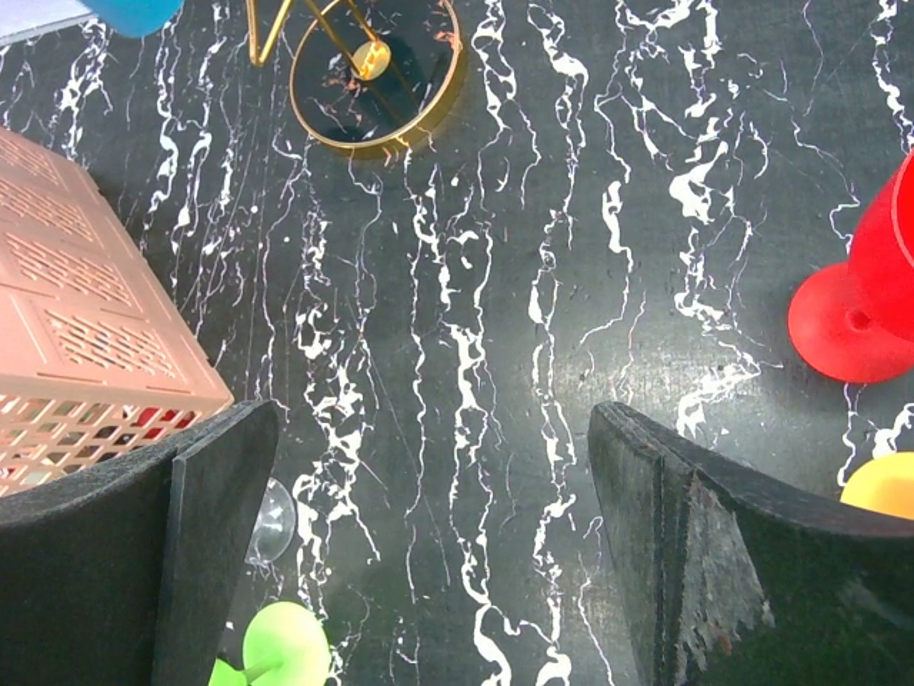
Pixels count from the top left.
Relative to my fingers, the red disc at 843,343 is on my right.
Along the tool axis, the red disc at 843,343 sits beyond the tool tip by 126 millimetres.
